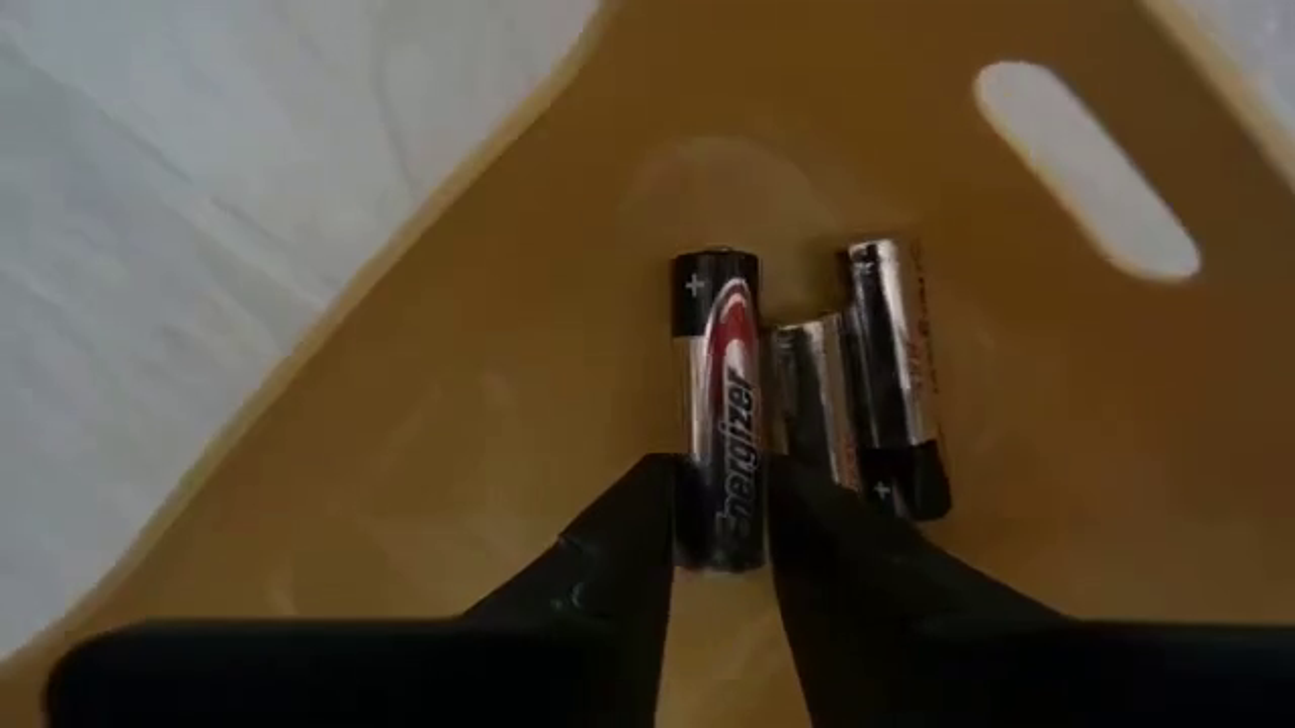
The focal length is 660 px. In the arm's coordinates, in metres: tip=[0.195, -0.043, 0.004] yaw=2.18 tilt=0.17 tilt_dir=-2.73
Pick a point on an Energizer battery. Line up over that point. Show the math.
Energizer battery: at (721, 405)
Where the gripper would land: (717, 480)
Gap right in the picture ~ -0.001 m
Gap up in the picture ~ 0.014 m
Picture right, in the arm's axes = (cos(yaw), sin(yaw)) = (cos(2.18), sin(2.18)) = (-0.572, 0.820)
Picture up, in the arm's axes = (-sin(yaw), cos(yaw)) = (-0.820, -0.572)
Move = gap right * picture right + gap up * picture up = -0.001 * (-0.572, 0.820) + 0.014 * (-0.820, -0.572) = (-0.011, -0.009) m
New position = tip + move = (0.195, -0.043) + (-0.011, -0.009) = (0.184, -0.052) m
Length of the move = sqrt((-0.011)**2 + (-0.009)**2) = 0.014 m
Already lined up (within 0.02 m)? 0.014 < 0.02, so yes
